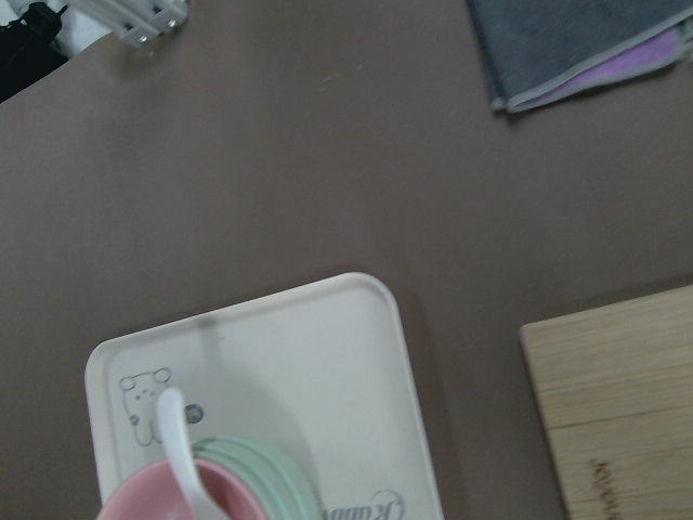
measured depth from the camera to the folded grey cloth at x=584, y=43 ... 12.7 in
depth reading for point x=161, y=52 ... 18.4 in
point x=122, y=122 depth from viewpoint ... 18.9 in
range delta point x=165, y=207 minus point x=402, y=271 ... 3.4 in
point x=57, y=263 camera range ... 19.7 in
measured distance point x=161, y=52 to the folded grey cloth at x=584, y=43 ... 14.2 in
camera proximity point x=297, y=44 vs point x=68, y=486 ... point x=297, y=44
